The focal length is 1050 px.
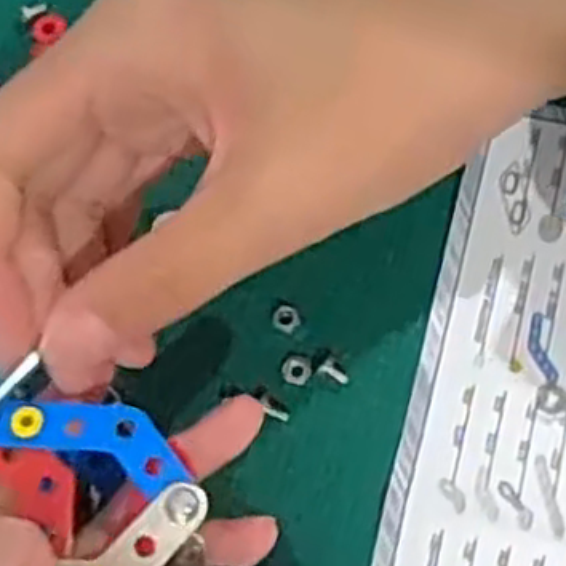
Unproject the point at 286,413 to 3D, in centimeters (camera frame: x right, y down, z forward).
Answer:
(0.1, 3.3, 26.5)

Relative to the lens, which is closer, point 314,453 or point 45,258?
point 45,258

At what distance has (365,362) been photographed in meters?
0.271

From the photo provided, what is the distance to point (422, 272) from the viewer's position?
0.911 ft

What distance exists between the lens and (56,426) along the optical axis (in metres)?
0.219

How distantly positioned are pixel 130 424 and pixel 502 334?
0.328ft

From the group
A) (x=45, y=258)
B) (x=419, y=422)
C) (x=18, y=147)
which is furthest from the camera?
(x=419, y=422)

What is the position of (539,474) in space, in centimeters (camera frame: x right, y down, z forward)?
(6.2, 4.6, 25.3)

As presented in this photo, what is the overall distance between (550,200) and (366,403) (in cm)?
7.3

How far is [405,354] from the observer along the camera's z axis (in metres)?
0.273

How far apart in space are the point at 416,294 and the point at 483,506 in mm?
58

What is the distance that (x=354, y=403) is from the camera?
10.56 inches

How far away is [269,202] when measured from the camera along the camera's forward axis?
0.211m

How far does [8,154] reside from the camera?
8.16 inches

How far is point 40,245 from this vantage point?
8.98 inches

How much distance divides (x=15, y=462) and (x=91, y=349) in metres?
0.027

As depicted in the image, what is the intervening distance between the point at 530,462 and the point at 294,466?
5.7 cm

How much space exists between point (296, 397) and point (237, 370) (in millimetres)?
17

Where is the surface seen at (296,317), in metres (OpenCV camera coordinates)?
(0.004, 0.009, 0.273)

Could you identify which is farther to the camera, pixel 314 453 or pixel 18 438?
pixel 314 453

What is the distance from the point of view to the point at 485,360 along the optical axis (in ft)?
0.870

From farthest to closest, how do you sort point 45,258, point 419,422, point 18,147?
point 419,422 > point 45,258 > point 18,147

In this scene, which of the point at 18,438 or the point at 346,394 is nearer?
the point at 18,438
